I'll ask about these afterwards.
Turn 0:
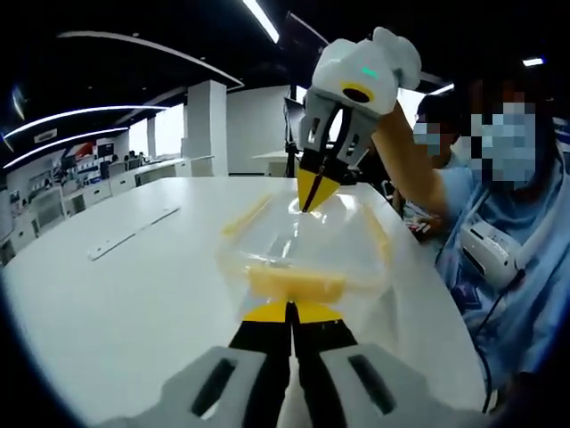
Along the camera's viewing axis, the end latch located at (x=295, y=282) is 0.1m out.
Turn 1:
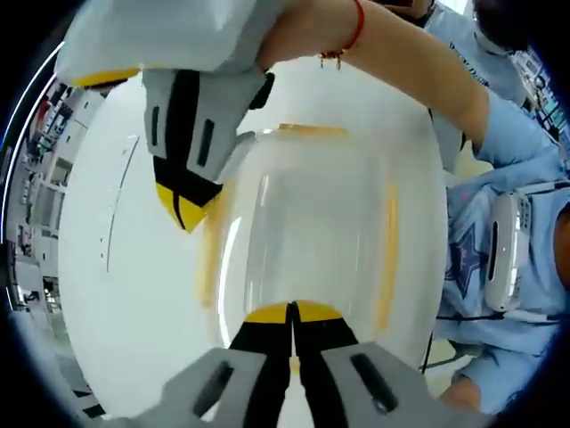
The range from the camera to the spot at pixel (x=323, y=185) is 0.2m.
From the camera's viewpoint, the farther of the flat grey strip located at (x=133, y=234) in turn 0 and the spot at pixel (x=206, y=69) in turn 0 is the spot at pixel (x=206, y=69) in turn 0.
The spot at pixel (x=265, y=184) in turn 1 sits 0.2m from the camera.
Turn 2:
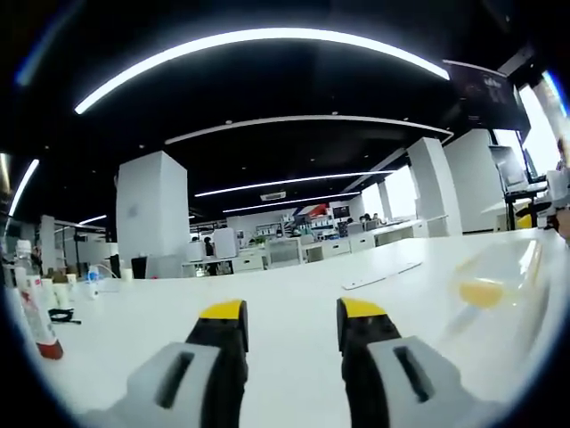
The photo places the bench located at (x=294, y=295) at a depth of 0.5m.
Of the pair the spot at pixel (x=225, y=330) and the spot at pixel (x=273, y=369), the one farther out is the spot at pixel (x=273, y=369).
